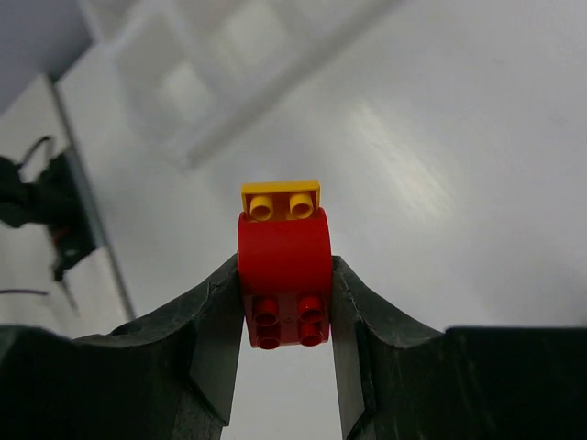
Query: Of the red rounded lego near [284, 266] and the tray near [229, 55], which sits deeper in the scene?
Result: the tray
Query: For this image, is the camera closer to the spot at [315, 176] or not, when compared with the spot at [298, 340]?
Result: no
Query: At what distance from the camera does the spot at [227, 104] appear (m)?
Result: 0.460 meters
